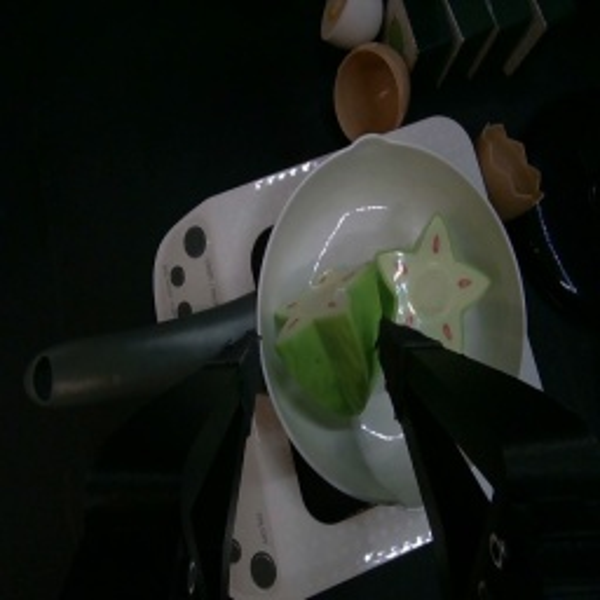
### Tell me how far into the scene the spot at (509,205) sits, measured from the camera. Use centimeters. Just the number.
19.4

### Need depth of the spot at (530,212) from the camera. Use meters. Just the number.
0.210

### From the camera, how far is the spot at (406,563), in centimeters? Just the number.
18.4

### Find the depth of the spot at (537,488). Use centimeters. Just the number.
7.1

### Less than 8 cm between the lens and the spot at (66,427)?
no

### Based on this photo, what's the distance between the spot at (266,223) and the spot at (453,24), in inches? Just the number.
5.2

